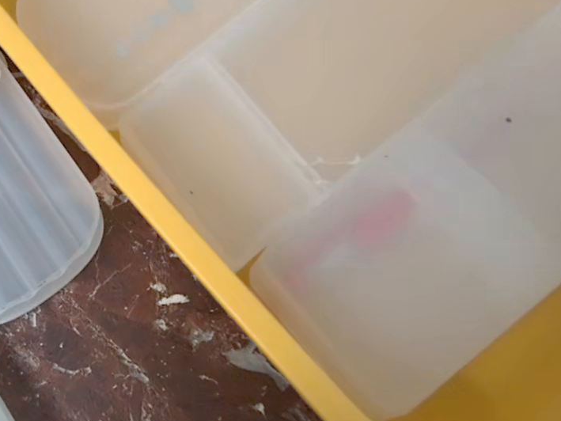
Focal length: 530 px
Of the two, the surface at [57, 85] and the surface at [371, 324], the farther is the surface at [371, 324].
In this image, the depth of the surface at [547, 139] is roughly 23.3 centimeters.
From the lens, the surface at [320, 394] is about 14.3 centimeters away.
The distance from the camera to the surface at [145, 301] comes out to 21.3 centimeters.
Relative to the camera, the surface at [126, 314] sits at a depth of 20.9 centimeters.
